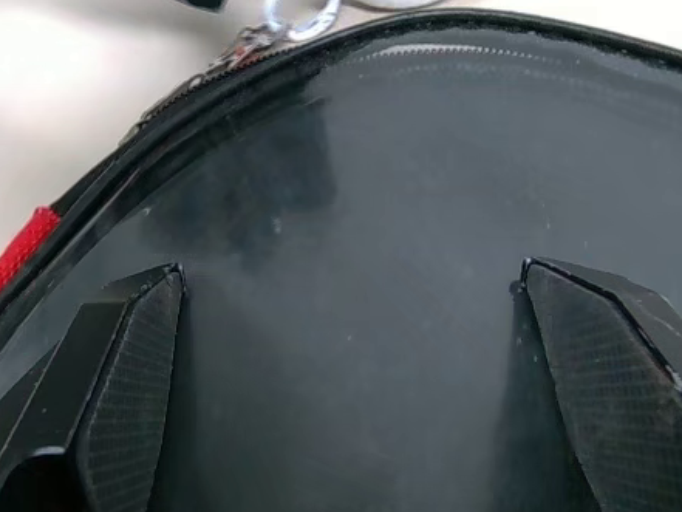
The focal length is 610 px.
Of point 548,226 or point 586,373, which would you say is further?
point 548,226

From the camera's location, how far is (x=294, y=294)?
10.7 cm

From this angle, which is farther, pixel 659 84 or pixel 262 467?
pixel 659 84

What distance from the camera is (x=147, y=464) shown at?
79 millimetres

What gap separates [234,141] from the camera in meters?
0.116

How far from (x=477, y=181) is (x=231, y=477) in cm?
6.8

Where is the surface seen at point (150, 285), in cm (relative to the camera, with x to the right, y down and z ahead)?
(-2.8, 0.4, 8.8)

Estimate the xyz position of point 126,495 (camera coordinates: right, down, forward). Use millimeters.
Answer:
(-25, 28, 70)

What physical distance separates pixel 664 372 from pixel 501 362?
3.2 centimetres

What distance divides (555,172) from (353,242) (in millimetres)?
43

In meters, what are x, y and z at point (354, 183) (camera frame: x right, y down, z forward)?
(0.002, -0.014, 0.116)

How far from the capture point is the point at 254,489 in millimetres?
90

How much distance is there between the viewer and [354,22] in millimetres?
147

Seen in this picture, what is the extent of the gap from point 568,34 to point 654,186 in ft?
0.119

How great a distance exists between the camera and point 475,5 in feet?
0.499

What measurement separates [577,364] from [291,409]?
4.2cm

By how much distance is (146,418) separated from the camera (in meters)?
0.079

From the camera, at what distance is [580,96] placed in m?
0.126

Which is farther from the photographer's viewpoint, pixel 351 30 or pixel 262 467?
pixel 351 30

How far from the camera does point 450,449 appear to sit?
3.69 inches

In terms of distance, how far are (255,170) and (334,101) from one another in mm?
23
